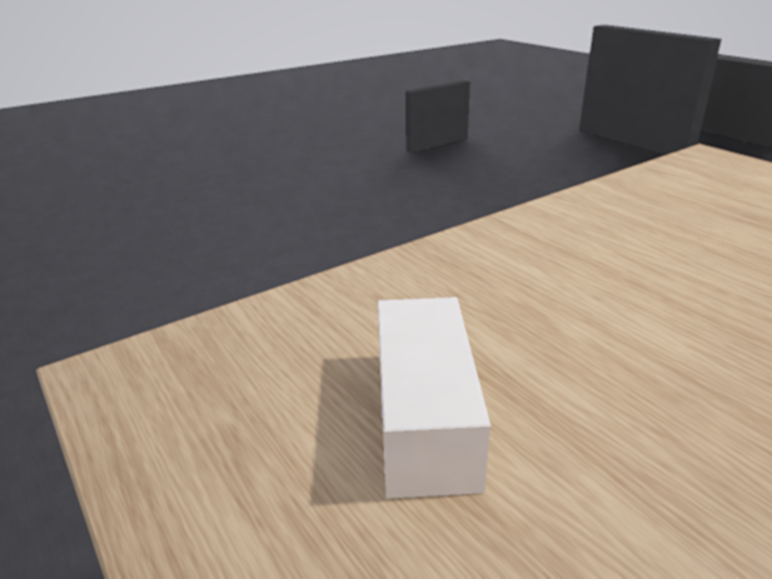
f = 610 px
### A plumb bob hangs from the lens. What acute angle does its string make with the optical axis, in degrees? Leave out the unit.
59

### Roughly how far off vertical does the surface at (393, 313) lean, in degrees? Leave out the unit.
90

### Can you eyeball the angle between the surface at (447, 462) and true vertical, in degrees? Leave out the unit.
0

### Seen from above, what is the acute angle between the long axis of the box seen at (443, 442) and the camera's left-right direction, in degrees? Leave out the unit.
88

